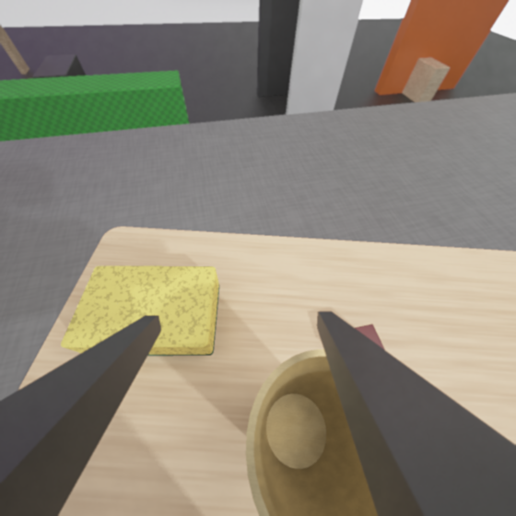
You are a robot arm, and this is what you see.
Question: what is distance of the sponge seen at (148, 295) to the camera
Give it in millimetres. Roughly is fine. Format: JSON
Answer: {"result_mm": 183}

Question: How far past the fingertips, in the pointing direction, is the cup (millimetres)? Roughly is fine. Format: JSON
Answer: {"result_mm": 22}

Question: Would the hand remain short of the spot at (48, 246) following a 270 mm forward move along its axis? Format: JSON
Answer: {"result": false}

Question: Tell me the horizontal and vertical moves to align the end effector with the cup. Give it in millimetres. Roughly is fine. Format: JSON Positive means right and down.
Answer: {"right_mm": 41, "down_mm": 116}

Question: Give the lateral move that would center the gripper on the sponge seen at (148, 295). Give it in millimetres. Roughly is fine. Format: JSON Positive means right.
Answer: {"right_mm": -80}

